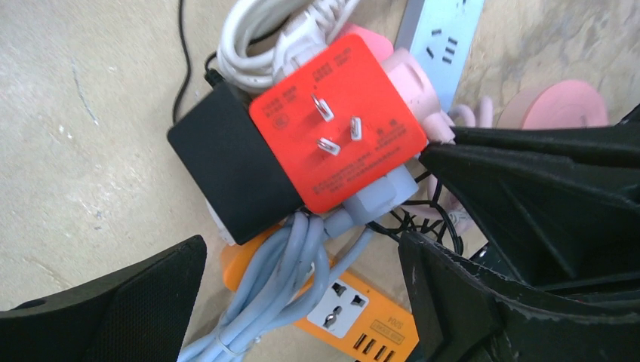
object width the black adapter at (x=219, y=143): 4 centimeters
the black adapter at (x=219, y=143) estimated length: 6 centimeters
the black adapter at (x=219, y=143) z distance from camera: 15 centimeters
